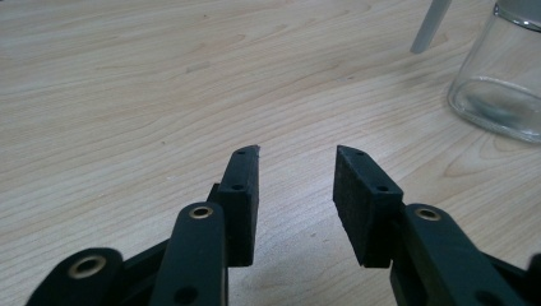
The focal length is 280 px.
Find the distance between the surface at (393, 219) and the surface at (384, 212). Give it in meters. 0.004 m.
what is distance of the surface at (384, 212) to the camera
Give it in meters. 0.077 m.
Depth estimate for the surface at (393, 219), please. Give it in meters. 0.077 m.
